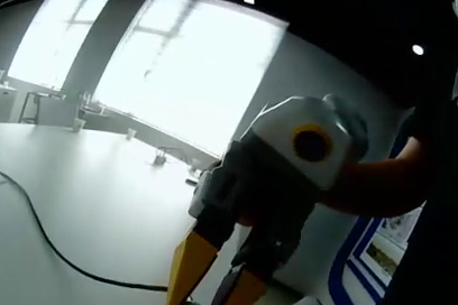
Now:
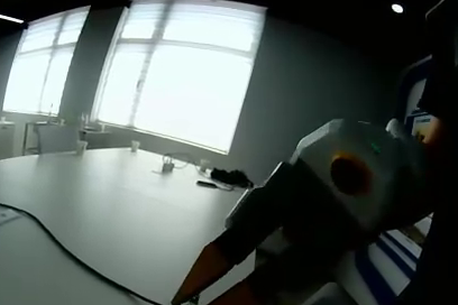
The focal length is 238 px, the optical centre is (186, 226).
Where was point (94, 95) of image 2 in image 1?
[100, 77]
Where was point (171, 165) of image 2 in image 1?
[163, 159]
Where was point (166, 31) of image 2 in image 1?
[184, 27]
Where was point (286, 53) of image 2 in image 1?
[298, 71]
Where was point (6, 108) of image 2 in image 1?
[11, 73]
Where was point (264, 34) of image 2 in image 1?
[280, 48]
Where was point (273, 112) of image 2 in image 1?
hidden
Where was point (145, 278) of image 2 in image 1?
[121, 266]
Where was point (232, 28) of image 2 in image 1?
[250, 37]
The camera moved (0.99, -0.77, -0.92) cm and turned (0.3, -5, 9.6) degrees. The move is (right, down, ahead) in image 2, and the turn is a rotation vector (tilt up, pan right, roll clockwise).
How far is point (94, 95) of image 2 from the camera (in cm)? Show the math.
Match in image 1: (100, 77)
Lens distortion: too large to triangulate
Depth ~ 256.8 cm
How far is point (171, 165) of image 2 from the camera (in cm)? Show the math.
Match in image 1: (163, 159)
Lens distortion: small
Without the rotation = (163, 159) rotated by (-0.3, 5, -9.6) degrees = (173, 164)
Parallax in x = 173 - 171 = 2 px, too small to triangulate
Depth ~ 153.1 cm
